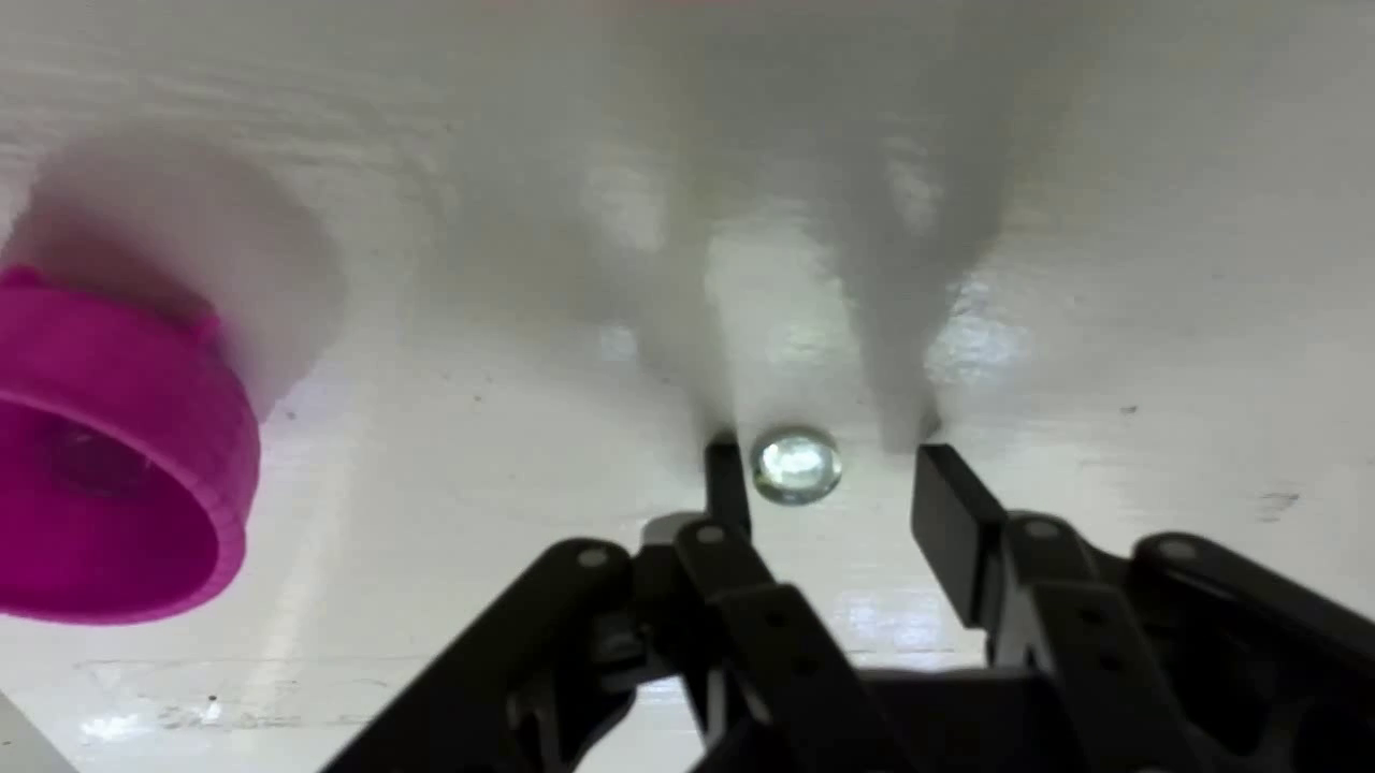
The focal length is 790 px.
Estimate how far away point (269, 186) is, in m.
0.120
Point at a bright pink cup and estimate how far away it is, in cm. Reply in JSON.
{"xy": [126, 414], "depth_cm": 11.1}
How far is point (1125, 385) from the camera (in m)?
0.164
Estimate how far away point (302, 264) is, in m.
0.130
